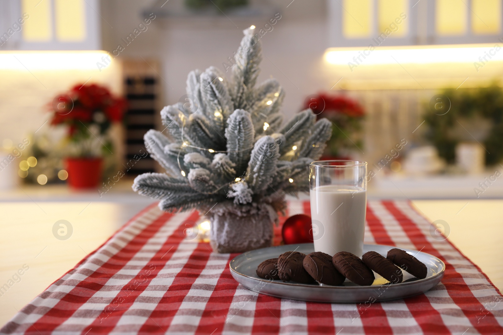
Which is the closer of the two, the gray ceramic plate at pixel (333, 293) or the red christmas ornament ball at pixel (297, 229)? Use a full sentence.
Measured from the camera, the closer of the gray ceramic plate at pixel (333, 293) and the red christmas ornament ball at pixel (297, 229) is the gray ceramic plate.
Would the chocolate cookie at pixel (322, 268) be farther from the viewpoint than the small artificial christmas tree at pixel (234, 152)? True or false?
False.
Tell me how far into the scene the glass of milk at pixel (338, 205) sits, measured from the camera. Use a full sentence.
From where the picture was taken, the glass of milk at pixel (338, 205) is about 95.0 centimetres away.
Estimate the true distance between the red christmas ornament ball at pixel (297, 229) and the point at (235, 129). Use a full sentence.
The distance from the red christmas ornament ball at pixel (297, 229) to the point at (235, 129) is 19.4 centimetres.
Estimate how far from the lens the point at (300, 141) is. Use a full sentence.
From the viewpoint of this photo, the point at (300, 141) is 107.3 centimetres away.
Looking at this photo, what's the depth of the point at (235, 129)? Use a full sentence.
The camera is separated from the point at (235, 129) by 96.7 centimetres.
